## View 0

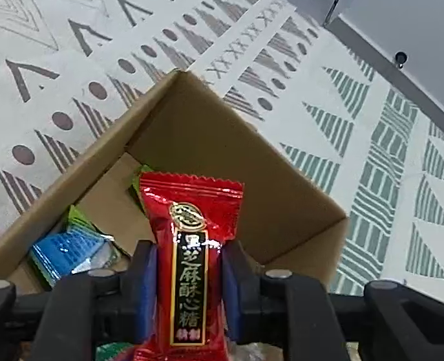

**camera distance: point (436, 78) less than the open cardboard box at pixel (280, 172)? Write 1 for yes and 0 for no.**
0

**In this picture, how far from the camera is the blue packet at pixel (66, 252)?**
259 mm

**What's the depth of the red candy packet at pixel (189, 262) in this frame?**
135 mm

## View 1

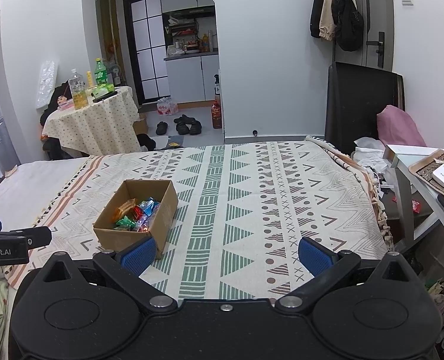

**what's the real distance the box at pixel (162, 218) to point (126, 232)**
93 mm

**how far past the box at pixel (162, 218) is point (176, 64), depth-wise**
2069 mm

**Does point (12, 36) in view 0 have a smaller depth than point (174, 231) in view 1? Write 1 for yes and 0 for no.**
1

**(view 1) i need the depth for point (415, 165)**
300 mm

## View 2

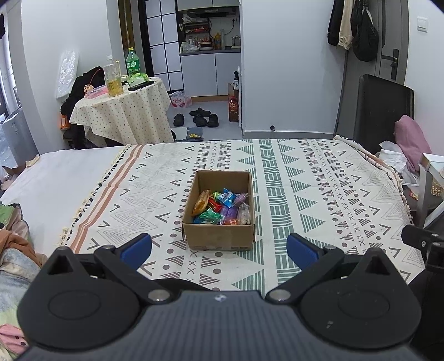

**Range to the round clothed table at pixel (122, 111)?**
897 mm

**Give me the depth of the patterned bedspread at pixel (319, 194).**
593 mm

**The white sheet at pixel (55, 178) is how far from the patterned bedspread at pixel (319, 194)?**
1118 mm

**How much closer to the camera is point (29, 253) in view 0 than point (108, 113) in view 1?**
738 mm

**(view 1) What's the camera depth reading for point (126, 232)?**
414 mm

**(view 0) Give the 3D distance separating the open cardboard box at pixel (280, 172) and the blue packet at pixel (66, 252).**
139 mm

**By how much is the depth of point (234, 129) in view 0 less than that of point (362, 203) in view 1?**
205 mm

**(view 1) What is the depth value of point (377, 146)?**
687 mm

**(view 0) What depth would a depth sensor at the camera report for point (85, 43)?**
394 mm

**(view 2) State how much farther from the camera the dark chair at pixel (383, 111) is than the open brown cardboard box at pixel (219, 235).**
278 mm

